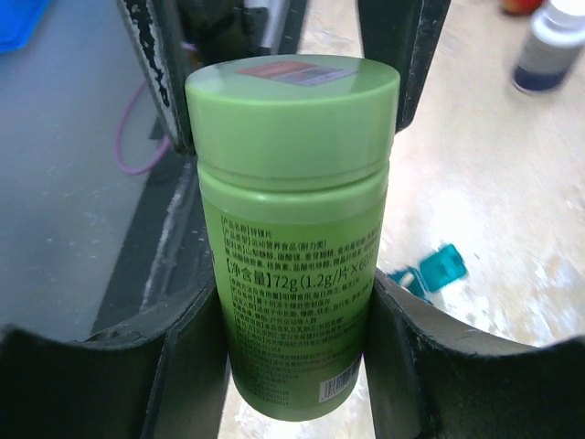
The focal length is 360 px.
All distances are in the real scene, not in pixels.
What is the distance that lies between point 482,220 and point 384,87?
0.29 meters

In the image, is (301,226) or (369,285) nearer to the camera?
(301,226)

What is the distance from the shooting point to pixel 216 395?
110 mm

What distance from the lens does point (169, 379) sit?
6.9cm

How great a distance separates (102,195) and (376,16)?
415mm

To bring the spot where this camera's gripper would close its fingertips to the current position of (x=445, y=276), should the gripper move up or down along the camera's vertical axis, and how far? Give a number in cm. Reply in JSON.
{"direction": "down", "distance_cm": 2.1}

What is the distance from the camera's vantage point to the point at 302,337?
9.5 cm

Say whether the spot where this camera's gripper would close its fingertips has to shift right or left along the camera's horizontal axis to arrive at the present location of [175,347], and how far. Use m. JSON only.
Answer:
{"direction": "left", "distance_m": 0.024}

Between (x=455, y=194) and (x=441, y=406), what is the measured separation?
30.4cm

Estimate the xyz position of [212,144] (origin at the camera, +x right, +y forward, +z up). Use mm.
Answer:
(-17, 70, 16)

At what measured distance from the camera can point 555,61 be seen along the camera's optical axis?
1.050 ft

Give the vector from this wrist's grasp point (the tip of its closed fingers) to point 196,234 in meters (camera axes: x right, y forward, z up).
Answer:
(-0.106, 0.226, 0.008)

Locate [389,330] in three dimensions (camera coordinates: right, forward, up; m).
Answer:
(0.024, 0.096, -0.028)

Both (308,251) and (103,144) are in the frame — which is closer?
(308,251)

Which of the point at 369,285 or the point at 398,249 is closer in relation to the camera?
the point at 369,285

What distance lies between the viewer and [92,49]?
54.2 cm

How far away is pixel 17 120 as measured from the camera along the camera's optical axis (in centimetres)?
51.0

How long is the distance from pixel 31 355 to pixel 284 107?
49 mm

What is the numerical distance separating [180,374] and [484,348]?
0.197 ft

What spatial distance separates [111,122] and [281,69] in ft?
1.52

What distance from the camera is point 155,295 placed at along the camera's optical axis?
0.35 meters

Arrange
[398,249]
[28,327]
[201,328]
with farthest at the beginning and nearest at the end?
[28,327] → [398,249] → [201,328]

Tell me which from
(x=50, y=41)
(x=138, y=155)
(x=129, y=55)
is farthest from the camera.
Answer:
(x=50, y=41)

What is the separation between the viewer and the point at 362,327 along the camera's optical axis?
0.361 feet

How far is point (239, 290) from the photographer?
92 mm

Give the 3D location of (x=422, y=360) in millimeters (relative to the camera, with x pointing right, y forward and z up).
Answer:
(25, 72, -27)

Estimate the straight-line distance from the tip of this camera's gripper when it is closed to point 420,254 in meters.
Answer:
0.20
